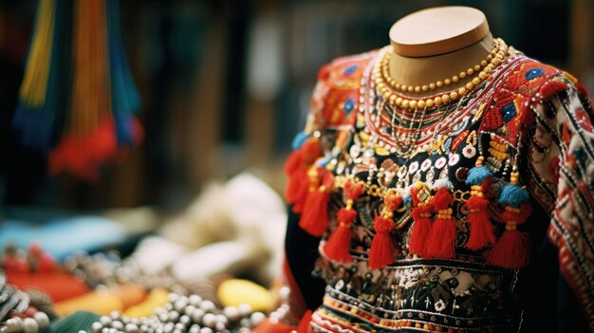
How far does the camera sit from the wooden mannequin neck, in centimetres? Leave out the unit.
115.3
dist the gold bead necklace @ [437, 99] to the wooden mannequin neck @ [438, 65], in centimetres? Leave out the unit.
3.6
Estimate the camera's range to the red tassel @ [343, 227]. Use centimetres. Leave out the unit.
119.1
